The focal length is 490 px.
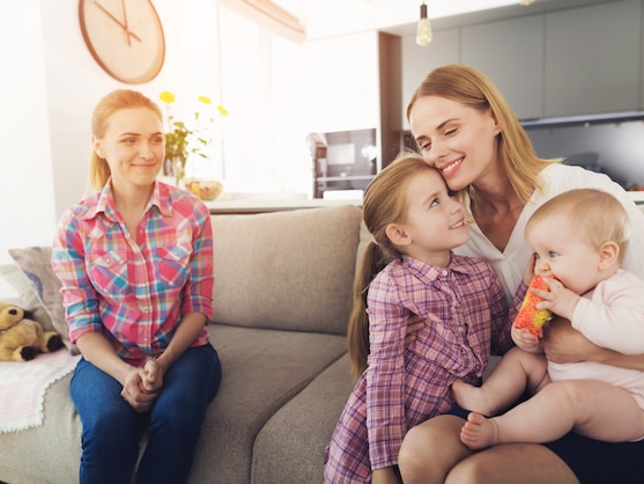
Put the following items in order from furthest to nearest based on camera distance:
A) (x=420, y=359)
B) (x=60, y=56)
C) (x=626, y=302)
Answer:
(x=60, y=56), (x=420, y=359), (x=626, y=302)

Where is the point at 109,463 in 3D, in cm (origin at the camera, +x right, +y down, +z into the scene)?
(-48, 50, 110)

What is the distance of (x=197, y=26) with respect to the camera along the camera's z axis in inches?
146

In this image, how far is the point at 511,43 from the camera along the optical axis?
13.3 ft

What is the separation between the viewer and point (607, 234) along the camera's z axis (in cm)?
85

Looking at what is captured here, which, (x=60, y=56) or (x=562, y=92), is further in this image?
(x=562, y=92)

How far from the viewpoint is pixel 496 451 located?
0.80 metres

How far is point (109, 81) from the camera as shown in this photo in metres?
2.74

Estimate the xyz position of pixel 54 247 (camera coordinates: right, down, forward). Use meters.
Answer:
(-0.74, 0.01, 1.37)

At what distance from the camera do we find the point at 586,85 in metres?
3.86

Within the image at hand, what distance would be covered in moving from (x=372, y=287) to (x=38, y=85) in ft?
7.34

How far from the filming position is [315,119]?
15.5 feet

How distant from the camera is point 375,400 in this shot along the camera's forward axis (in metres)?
0.95

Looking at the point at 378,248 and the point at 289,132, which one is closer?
the point at 378,248

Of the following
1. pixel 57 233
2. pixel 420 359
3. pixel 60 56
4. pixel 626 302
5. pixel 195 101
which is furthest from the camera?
pixel 195 101

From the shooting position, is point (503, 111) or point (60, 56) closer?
point (503, 111)

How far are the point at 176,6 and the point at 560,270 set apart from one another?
3139 mm

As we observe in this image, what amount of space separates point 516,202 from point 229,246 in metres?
1.16

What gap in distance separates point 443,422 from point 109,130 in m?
1.13

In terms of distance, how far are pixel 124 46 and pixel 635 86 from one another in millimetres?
3701

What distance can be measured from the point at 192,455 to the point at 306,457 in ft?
0.95

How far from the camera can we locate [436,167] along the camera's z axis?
1.09 m

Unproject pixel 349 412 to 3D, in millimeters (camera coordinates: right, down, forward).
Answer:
(58, 355, 1009)
